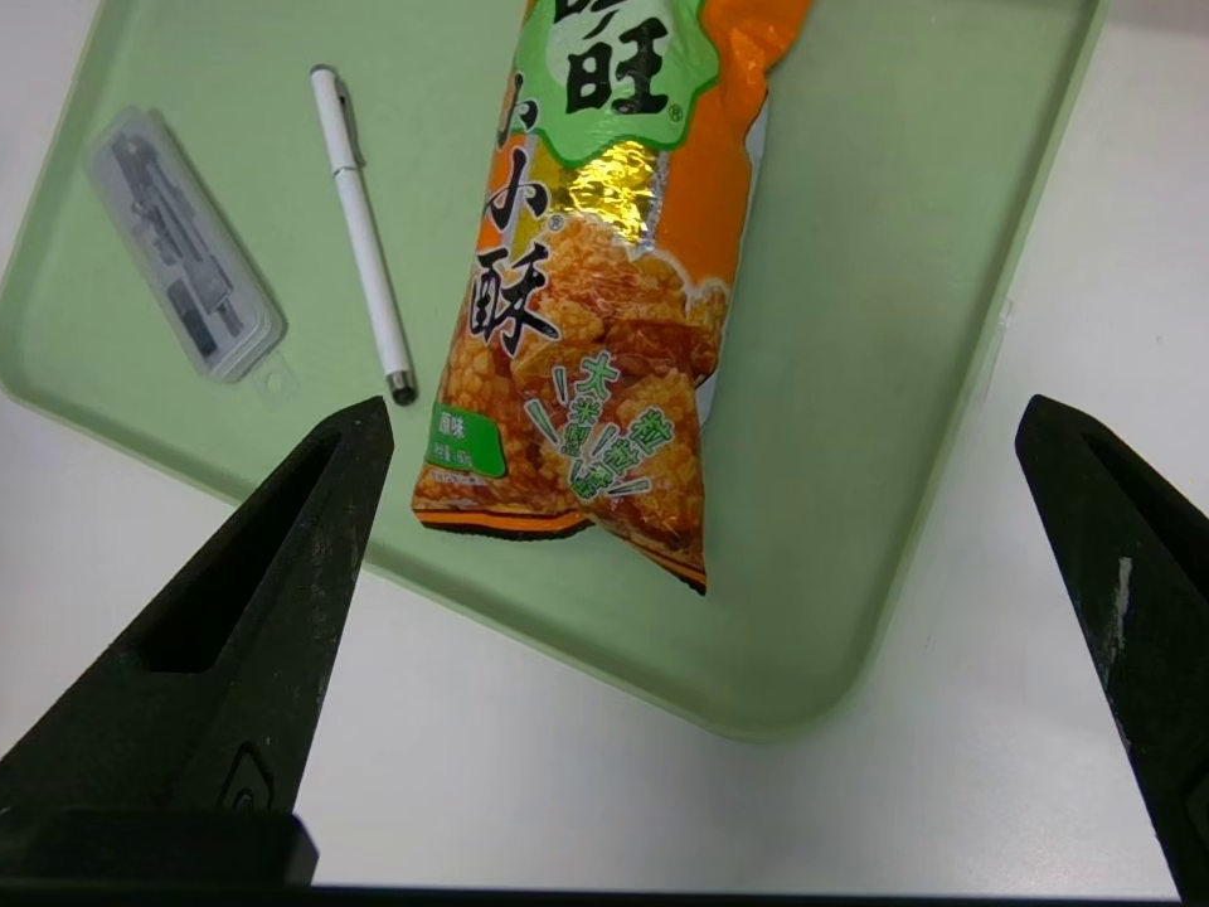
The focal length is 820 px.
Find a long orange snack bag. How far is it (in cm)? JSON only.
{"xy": [577, 386], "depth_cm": 21.7}
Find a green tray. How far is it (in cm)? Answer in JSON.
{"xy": [923, 86], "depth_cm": 23.9}
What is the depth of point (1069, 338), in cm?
22.1
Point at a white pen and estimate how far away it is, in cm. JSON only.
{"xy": [325, 83], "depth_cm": 30.4}
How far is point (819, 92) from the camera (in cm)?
24.9
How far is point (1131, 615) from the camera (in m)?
0.088
